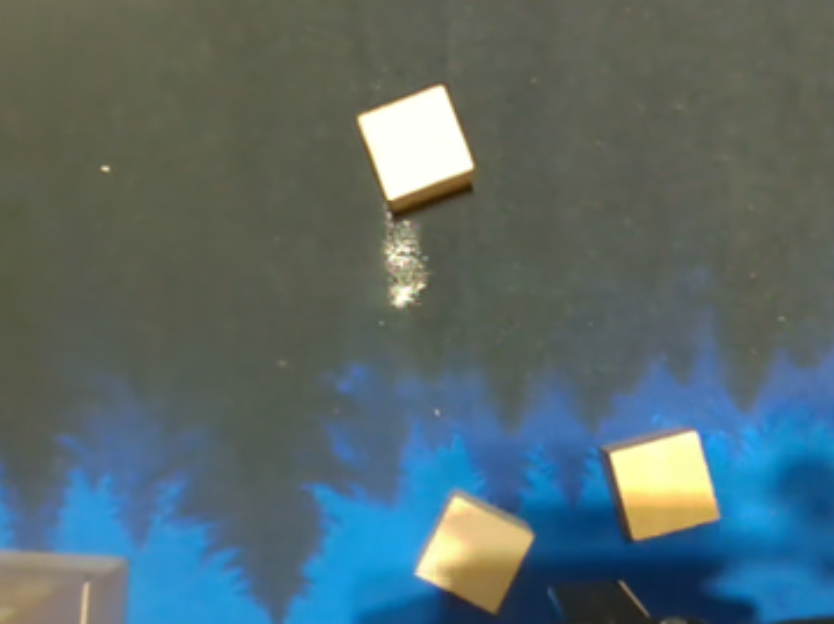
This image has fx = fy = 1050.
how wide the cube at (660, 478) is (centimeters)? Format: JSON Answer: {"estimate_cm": 3.1}
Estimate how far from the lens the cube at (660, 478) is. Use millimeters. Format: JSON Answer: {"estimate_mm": 346}
